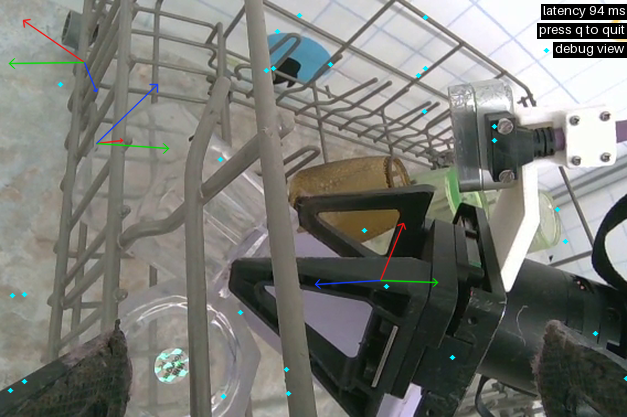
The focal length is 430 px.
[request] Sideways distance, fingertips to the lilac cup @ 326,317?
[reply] left by 0.003 m
